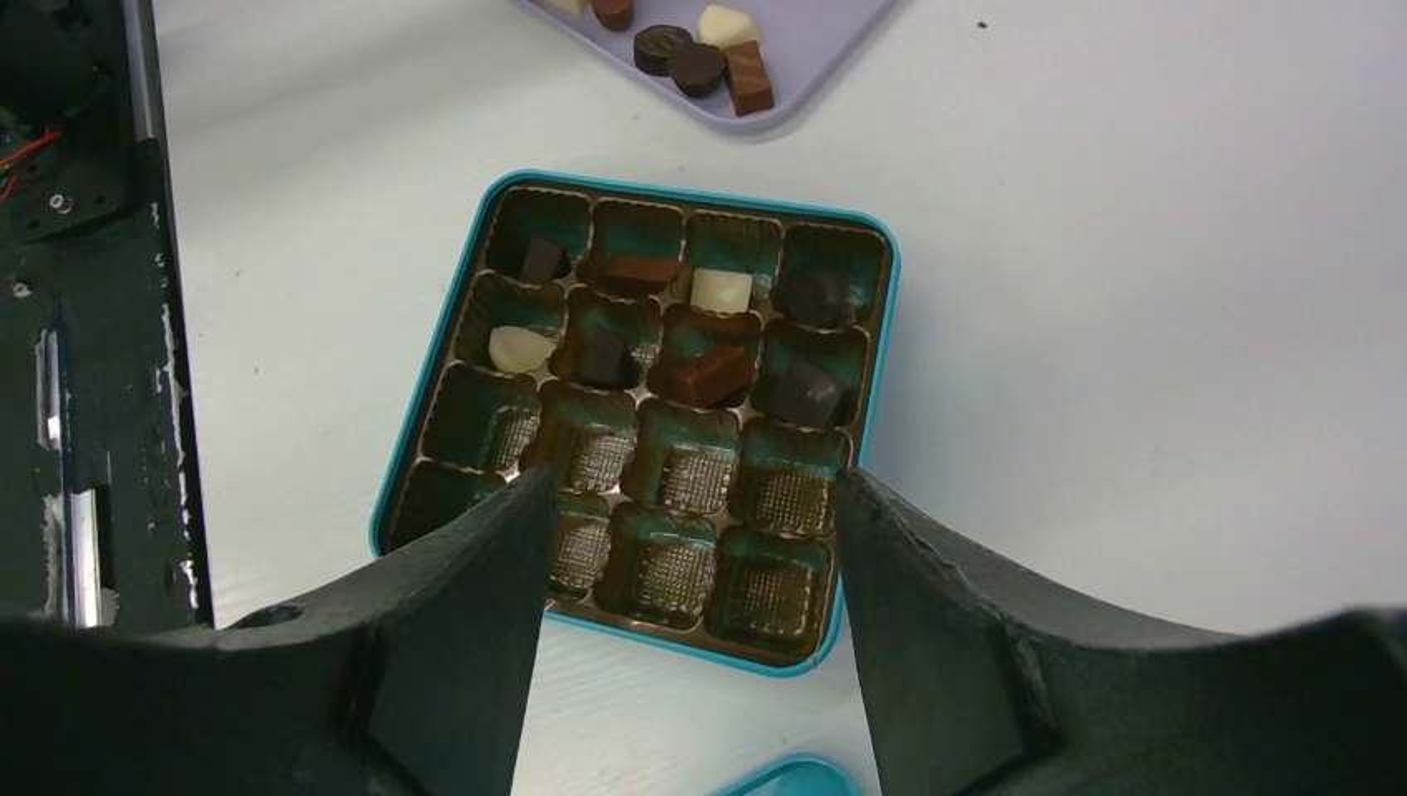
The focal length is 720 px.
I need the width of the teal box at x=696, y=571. The teal box at x=696, y=571 is approximately 18.2 centimeters in width.
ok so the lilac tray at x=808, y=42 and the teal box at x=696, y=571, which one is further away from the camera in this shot Ranking the lilac tray at x=808, y=42 and the teal box at x=696, y=571 by depth, the farther comes out as the lilac tray.
